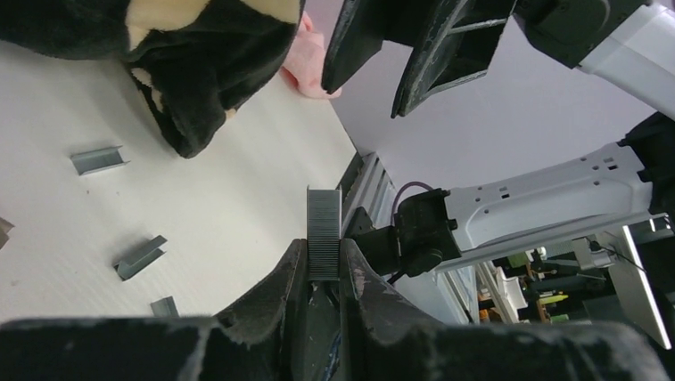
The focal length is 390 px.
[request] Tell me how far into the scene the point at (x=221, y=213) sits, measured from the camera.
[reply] 0.349 metres.
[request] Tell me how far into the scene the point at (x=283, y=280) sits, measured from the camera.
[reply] 0.098 metres.
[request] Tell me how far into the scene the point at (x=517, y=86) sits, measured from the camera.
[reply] 0.675 metres.
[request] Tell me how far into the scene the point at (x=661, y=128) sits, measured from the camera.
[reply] 0.389 metres.
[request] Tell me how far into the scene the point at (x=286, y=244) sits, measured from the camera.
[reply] 0.421 metres.
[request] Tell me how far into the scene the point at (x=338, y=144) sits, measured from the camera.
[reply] 0.642 metres.
